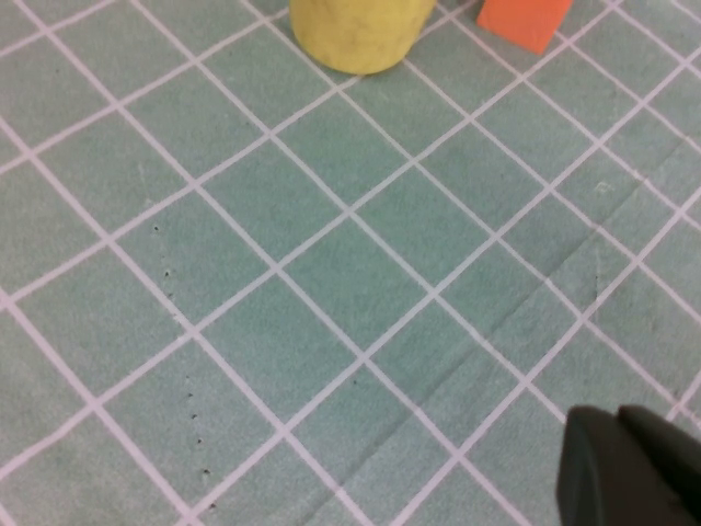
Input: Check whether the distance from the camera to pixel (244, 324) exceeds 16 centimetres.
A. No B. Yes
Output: B
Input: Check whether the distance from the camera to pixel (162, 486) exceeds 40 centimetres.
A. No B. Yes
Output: A
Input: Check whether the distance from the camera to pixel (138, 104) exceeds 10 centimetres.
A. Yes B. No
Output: A
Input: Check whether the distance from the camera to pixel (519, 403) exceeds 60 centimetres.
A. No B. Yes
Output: A
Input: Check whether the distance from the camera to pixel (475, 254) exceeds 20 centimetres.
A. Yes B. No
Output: A
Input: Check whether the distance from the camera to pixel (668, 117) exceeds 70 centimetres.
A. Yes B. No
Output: B
